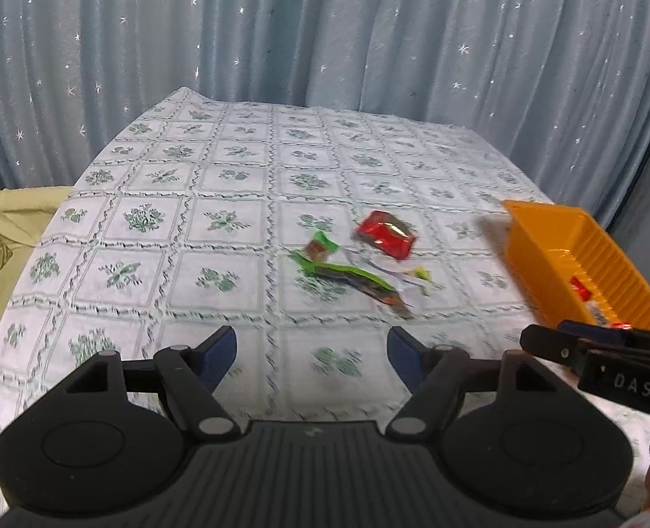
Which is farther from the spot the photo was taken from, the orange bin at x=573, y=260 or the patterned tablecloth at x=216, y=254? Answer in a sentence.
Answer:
The orange bin is deeper.
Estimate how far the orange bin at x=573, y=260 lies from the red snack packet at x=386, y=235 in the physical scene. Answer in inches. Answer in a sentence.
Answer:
My estimate is 13.2 inches.
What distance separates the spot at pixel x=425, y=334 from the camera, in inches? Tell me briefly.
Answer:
Roughly 11.3 inches from the viewpoint.
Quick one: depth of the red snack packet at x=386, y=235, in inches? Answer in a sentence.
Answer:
The depth is 13.6 inches.
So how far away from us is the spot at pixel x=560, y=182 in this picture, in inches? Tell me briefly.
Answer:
Roughly 41.8 inches from the viewpoint.
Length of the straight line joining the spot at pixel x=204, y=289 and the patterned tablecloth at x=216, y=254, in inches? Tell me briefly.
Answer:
Estimated: 1.8 inches.
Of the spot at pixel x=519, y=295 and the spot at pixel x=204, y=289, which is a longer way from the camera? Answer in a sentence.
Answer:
The more distant is the spot at pixel x=519, y=295.
